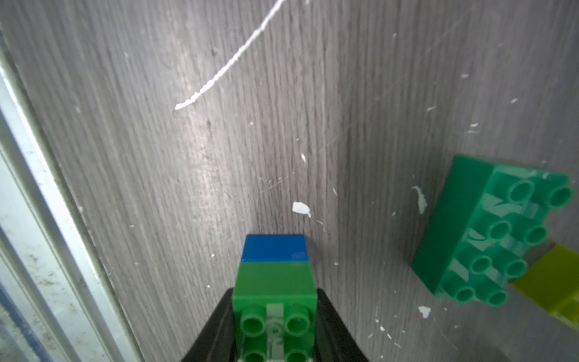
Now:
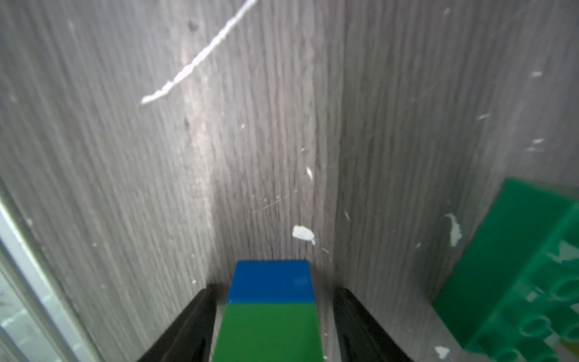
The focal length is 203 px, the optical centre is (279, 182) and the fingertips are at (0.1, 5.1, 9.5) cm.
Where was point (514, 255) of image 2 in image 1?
[462, 212]
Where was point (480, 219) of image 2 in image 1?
[439, 189]
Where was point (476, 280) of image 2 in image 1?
[439, 238]
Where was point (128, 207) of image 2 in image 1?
[161, 192]
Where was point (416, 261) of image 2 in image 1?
[393, 228]
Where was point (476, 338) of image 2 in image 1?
[441, 284]
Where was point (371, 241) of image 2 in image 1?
[355, 212]
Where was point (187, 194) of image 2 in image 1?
[208, 179]
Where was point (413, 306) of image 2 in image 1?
[395, 268]
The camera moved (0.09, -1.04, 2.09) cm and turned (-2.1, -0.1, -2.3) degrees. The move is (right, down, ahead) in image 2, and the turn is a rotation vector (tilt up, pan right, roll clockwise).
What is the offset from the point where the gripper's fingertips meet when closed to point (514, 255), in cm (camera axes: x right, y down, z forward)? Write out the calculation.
In image 1: (462, 212)
Lens distortion: small
Without the rotation = (462, 212) rotated by (2.1, 0.1, 2.3) degrees = (460, 212)
Disparity in x = 460 - 514 = -54 px
Pixels from centre = 460 - 279 = 181 px
Depth = (focal length * move right - pixels from centre * move ahead) / disparity = (203 * 0.09 - 181 * 2.09) / (-54) = (18.27 - 378.29) / (-54) = -360.02 / (-54) = 6.7 cm
Right of the camera: about 7.7 cm
Down from the camera: about 2.2 cm
From the fingertips = (right, down, depth) - fingertips = (7.7, 2.2, 6.7) - (0.1, 5.1, 9.5) = (7.6, -2.9, -2.8) cm
Would closing now pinch that exact spot? no
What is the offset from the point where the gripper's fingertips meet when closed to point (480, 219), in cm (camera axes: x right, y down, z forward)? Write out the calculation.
In image 1: (439, 189)
Lens distortion: small
Without the rotation = (439, 189) rotated by (2.1, 0.1, 2.3) degrees = (439, 188)
Disparity in x = 439 - 480 = -41 px
Pixels from centre = 439 - 279 = 160 px
Depth = (focal length * move right - pixels from centre * move ahead) / disparity = (203 * 0.09 - 160 * 2.09) / (-41) = (18.27 - 334.4) / (-41) = -316.13 / (-41) = 7.7 cm
Right of the camera = (x - centre x) * depth / focal length = (480 - 279) * 7.7 / 203 = 7.6 cm
Down from the camera = (y - centre y) * depth / focal length = (219 - 182) * 7.7 / 203 = 1.4 cm
From the fingertips = (right, down, depth) - fingertips = (7.6, 1.4, 7.7) - (0.1, 5.1, 9.5) = (7.5, -3.7, -1.8) cm
Would closing now pinch that exact spot? no
